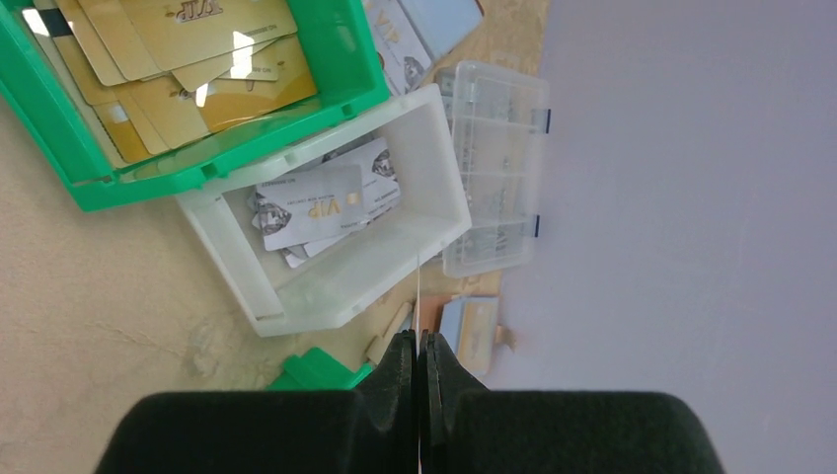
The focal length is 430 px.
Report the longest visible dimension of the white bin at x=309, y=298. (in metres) I make the white bin at x=309, y=298 about 0.185 meters.
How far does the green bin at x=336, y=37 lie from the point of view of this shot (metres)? About 0.272 meters.
